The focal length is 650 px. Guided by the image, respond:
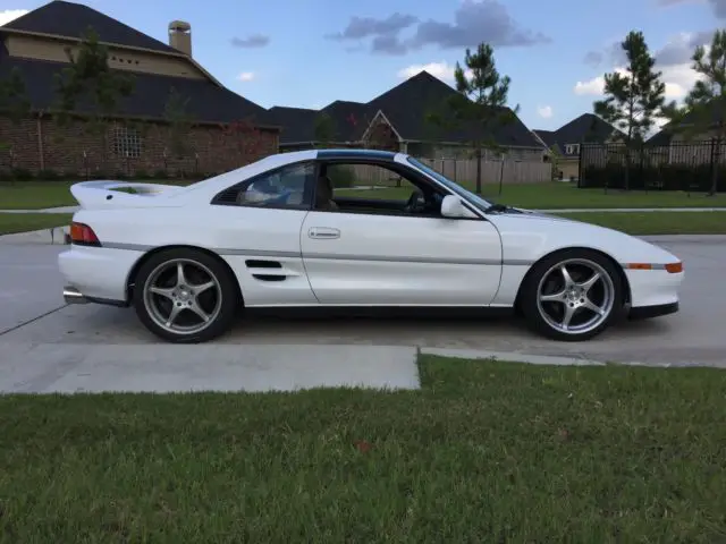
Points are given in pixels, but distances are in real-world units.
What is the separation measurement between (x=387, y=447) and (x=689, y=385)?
192cm

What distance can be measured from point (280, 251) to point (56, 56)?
4024cm

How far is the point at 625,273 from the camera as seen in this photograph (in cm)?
500

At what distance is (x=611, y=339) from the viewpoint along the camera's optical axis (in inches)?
206

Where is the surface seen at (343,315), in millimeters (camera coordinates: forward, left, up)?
(5145, 156, -344)

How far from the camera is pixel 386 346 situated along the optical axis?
4.82m

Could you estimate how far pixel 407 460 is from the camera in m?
2.90

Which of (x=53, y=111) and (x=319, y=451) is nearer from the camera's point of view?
(x=319, y=451)

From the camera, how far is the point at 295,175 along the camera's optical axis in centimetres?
511

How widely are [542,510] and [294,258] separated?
115 inches

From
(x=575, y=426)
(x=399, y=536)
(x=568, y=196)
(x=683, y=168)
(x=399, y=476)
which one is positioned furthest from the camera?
(x=683, y=168)

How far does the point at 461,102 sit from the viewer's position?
2847 centimetres

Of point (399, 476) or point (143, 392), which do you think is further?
point (143, 392)

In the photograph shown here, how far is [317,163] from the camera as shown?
5172mm

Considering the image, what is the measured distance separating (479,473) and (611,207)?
1792cm

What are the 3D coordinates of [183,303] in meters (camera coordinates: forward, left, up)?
(4.98, 1.37, -0.24)

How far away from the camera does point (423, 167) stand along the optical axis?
5391 mm

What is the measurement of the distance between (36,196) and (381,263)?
21.6 metres

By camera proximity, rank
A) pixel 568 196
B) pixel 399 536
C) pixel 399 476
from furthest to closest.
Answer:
pixel 568 196 → pixel 399 476 → pixel 399 536

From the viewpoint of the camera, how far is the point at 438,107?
31297 mm

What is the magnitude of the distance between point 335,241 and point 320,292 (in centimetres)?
41

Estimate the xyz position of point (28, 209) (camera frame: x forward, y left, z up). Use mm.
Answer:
(17266, 8821, 1662)

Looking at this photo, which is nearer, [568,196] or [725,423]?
[725,423]
